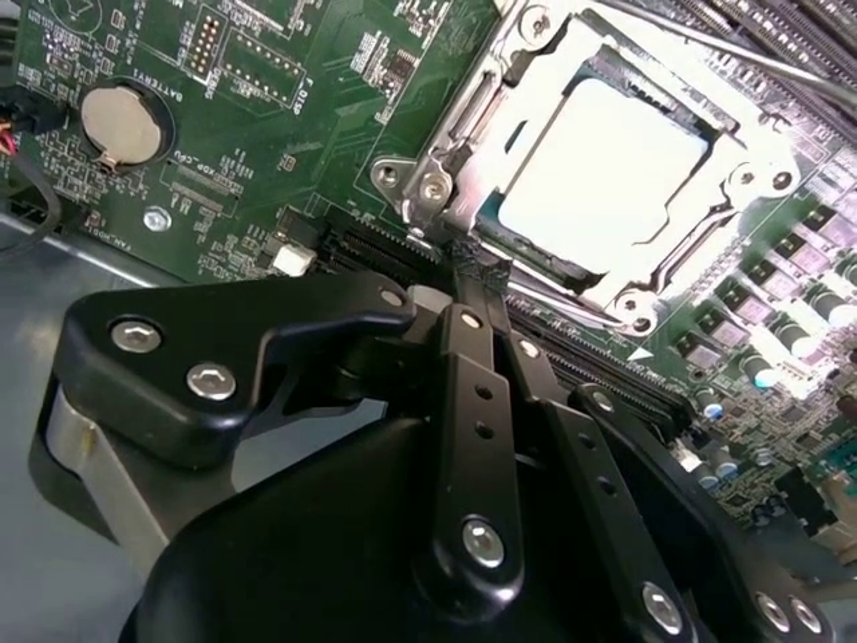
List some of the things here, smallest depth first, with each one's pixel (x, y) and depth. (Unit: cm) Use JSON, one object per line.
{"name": "silver screw", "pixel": [485, 545], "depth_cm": 6.3}
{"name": "silver screw", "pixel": [658, 603], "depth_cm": 6.4}
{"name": "silver screw", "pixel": [213, 382], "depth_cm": 7.2}
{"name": "silver screw", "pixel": [130, 336], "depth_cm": 7.2}
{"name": "silver screw", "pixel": [769, 608], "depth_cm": 7.6}
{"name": "silver screw", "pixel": [805, 615], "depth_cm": 7.8}
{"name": "silver screw", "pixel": [534, 27], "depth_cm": 12.3}
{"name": "green motherboard", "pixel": [276, 110], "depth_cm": 13.9}
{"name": "silver screw", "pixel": [388, 177], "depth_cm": 14.8}
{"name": "silver screw", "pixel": [156, 219], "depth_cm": 15.5}
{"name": "cylindrical capacitor", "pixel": [836, 311], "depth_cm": 15.9}
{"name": "cylindrical capacitor", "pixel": [793, 336], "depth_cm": 16.6}
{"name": "cylindrical capacitor", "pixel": [761, 373], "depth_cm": 17.1}
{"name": "cylindrical capacitor", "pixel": [707, 401], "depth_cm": 18.1}
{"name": "cylindrical capacitor", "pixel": [723, 465], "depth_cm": 19.4}
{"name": "cylindrical capacitor", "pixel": [705, 474], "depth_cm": 19.8}

